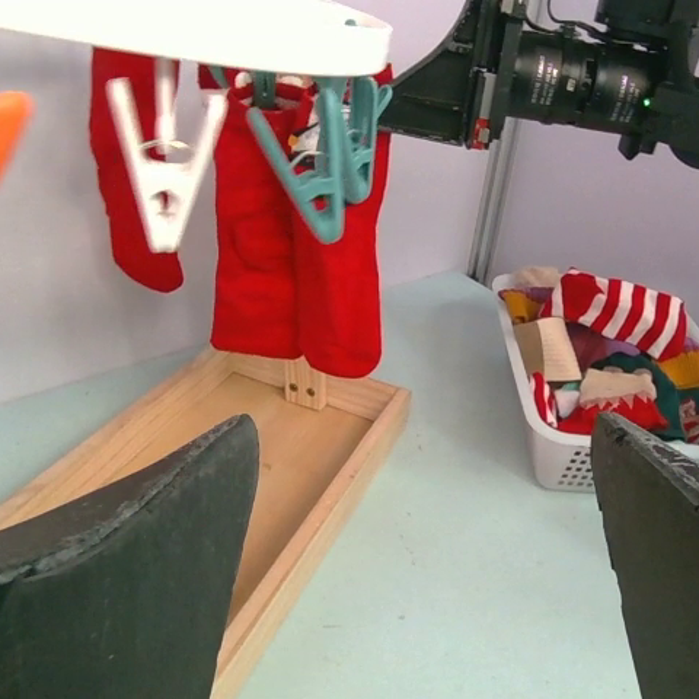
How far does the TCP still need to travel forward to reach the level of the red sock seen at (335, 268)?
A: 0.258 m B: 0.073 m C: 0.039 m D: 0.137 m
Answer: A
What lateral correction lines the TCP up with the red sock seen at (335, 268)?
A: 0.068 m to the left B: 0.068 m to the right
Answer: A
